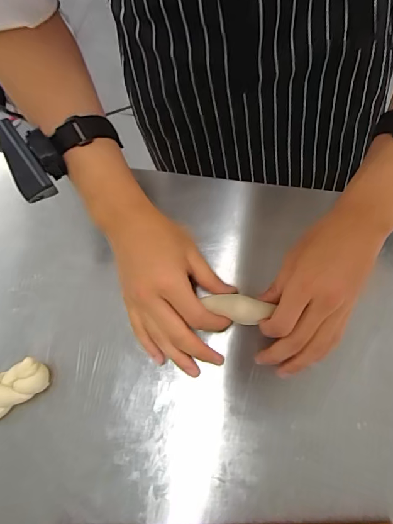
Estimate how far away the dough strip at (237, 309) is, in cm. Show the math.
Edges: (201, 297), (268, 317)
Physical size ≈ 6.9 cm
Size in pixels = √((268 - 201)² + (317 - 297)²) = 70 px
Focal length ≈ 360 px
Distance = focal length × physical size / size in pixels = 360 × 6.9 / 70 = 35.5 cm
